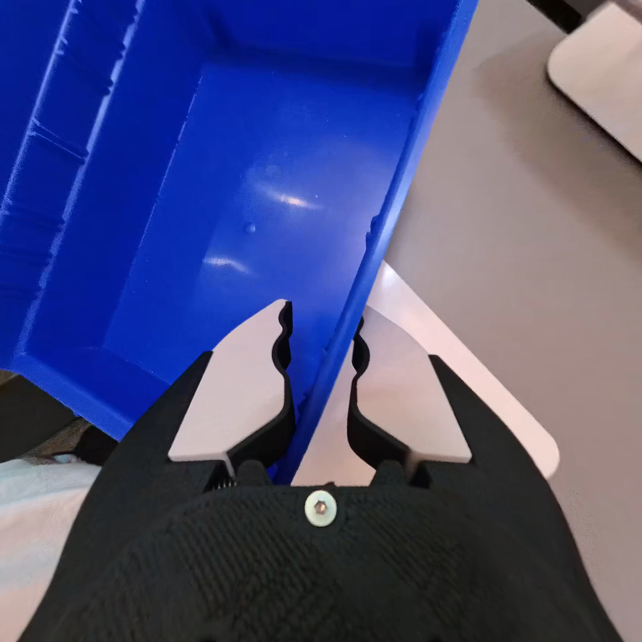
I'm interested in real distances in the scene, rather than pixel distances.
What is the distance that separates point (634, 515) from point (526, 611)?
11.41 inches

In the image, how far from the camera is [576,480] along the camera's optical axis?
0.703 feet

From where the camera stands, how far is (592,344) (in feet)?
0.73

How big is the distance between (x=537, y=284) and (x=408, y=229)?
0.394 feet

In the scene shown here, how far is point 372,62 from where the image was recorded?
0.573 feet

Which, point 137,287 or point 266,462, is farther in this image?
point 137,287

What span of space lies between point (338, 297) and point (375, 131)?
10.9 cm

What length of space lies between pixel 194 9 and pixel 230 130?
7.5 centimetres

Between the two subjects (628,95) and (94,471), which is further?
(94,471)

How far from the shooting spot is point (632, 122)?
0.23 metres

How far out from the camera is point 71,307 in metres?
0.19

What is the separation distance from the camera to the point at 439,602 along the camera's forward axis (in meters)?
0.04

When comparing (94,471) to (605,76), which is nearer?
(605,76)

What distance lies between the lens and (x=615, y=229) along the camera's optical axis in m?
0.23

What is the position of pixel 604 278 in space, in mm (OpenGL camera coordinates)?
(237, 35, -226)

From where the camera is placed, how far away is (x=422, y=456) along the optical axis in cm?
6.3

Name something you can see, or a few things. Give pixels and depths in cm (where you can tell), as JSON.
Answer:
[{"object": "grey worktop", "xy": [521, 243], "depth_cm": 23.8}, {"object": "white rounded-corner board", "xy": [486, 399]}, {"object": "bin", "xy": [243, 174], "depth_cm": 19.4}]

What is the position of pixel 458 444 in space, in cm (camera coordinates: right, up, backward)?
(3.3, -3.0, -6.5)
